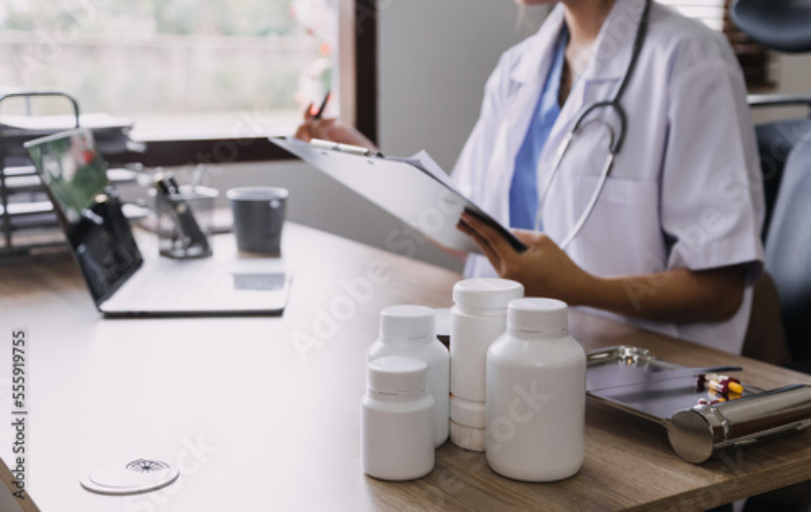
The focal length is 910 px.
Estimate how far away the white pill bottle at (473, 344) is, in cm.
81.2
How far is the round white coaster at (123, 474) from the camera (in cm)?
77.0
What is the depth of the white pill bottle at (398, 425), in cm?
75.4
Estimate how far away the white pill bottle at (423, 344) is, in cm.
80.2
